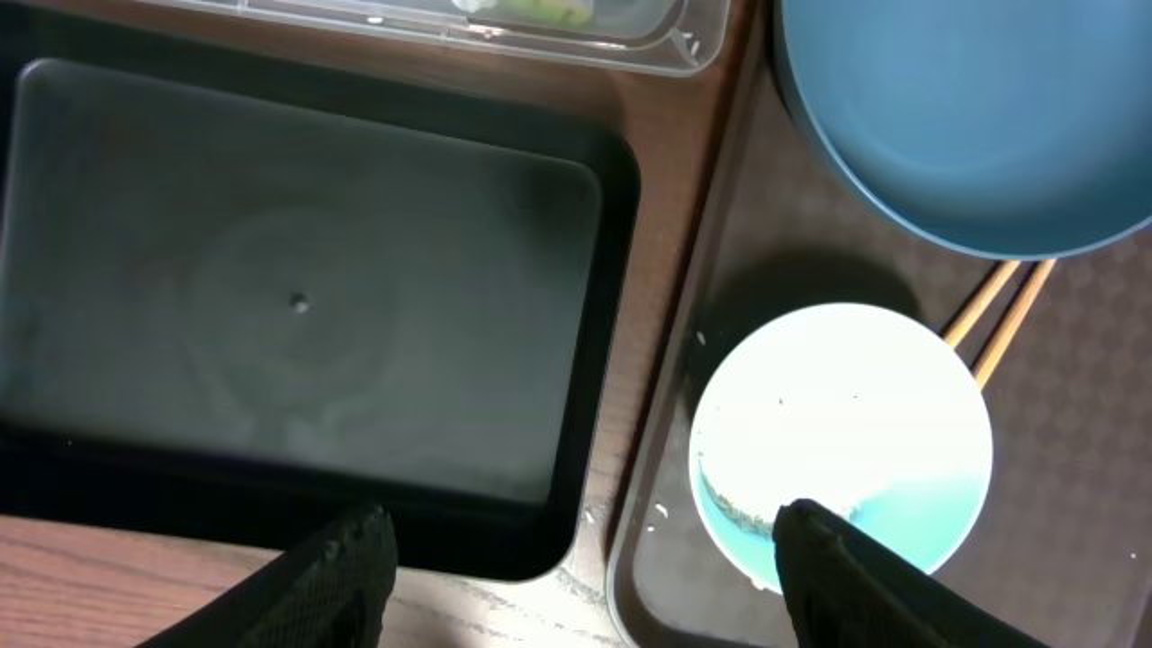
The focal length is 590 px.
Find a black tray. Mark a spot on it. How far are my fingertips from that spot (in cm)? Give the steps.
Where the fingertips would meet: at (574, 532), depth ≈ 9.5 cm
Black tray: at (314, 258), depth ≈ 26.1 cm
Ahead = object depth − fingertip depth = 26.1 − 9.5 = 16.6 cm
Right of the fingertips ≈ -11.8 cm
Down from the fingertips ≈ -6.4 cm
Straight-line distance = √(ahead² + right² + down²) = √(16.6² + (-11.8)² + (-6.4)²) = 21.3 cm
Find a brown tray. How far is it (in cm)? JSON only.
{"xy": [798, 249], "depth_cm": 27.6}
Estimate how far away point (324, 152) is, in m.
0.257
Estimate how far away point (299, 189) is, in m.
0.258
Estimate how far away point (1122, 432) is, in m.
0.297
